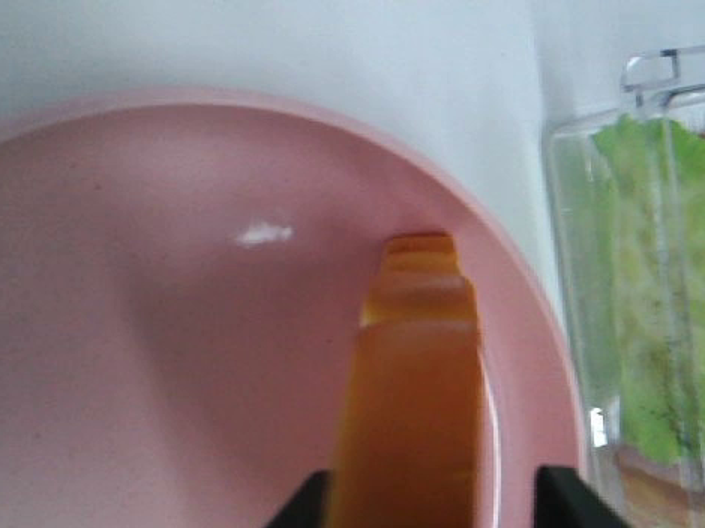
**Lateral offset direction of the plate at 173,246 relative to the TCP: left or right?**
left

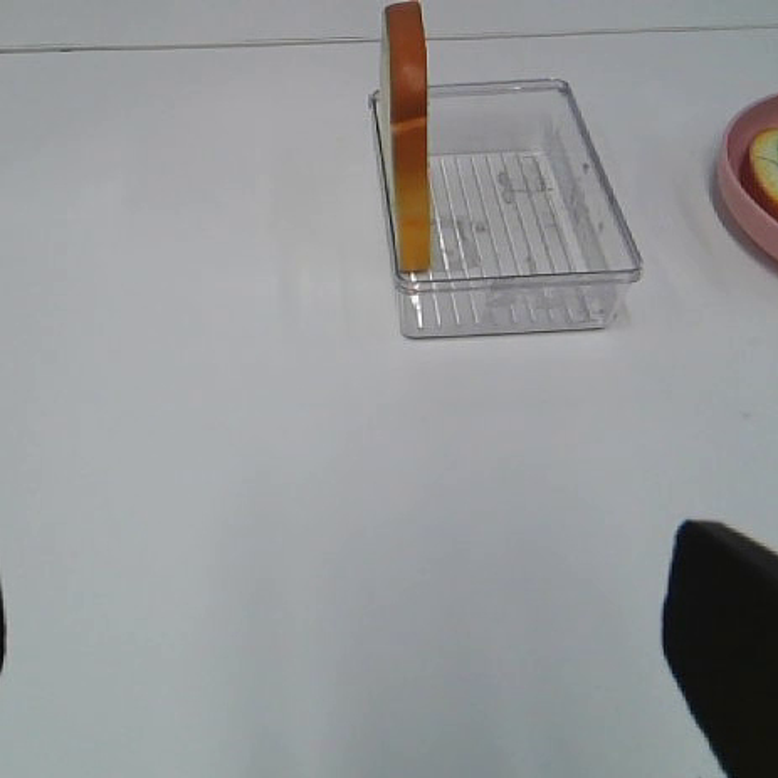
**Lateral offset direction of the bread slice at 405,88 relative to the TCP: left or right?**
right

